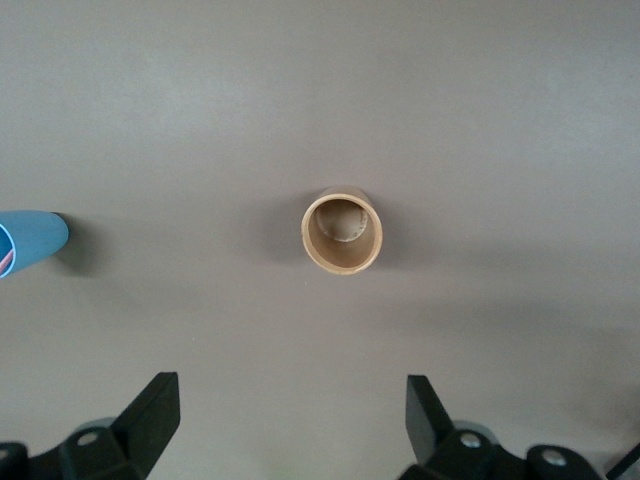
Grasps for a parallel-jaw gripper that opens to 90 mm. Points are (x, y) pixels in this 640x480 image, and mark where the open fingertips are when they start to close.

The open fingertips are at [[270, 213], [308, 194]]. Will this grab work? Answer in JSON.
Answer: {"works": false, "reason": "slips"}

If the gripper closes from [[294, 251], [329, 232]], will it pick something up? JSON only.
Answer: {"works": true}

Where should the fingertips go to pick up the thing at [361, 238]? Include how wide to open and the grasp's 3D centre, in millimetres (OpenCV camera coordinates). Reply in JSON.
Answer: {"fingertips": [[297, 238], [366, 191]], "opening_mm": 90, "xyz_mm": [10, -28, 414]}

